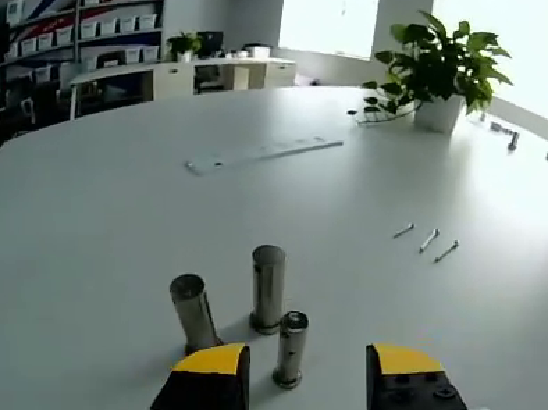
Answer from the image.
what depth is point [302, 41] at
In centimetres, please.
355.0 cm
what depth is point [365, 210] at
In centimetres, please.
34.1 cm
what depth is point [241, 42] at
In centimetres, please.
469.1 cm
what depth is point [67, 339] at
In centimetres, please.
16.5 cm
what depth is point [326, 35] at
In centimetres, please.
319.4 cm
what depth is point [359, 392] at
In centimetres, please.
15.2 cm
